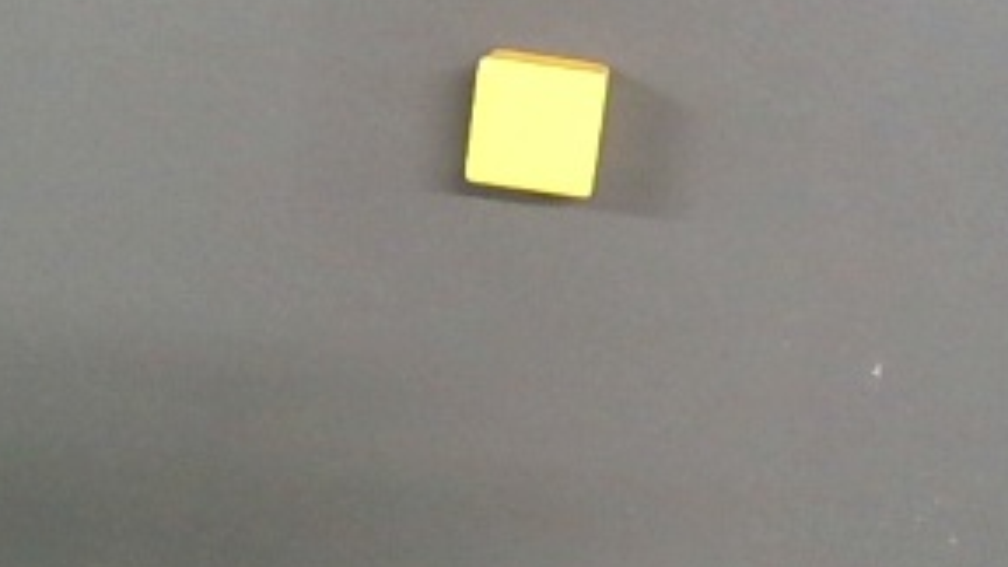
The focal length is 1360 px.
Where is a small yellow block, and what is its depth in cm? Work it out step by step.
Position in the image: (540, 103)
Endpoints: (527, 189), (545, 57)
Apparent size = sqrt((545 - 527)^2 + (189 - 57)^2) = 133 px
True size: about 5.2 cm
Depth = focal length * true size / apparent size = 1360 * 5.2 / 133 = 53.2 cm
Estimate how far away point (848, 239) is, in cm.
58.7
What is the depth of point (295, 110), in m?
0.58
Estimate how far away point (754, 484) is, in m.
0.61
